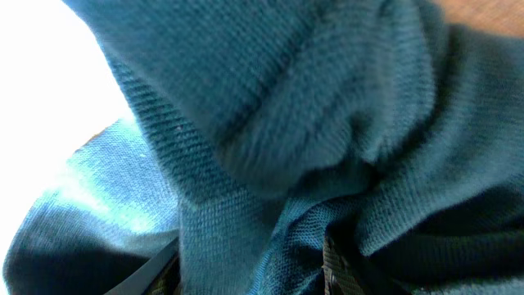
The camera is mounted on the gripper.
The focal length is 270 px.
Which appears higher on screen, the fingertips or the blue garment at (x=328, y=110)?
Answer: The blue garment at (x=328, y=110) is higher in the picture.
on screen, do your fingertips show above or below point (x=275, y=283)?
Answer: In the frame, the fingertips are above point (x=275, y=283).
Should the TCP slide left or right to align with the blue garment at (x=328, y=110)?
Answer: The answer is right.
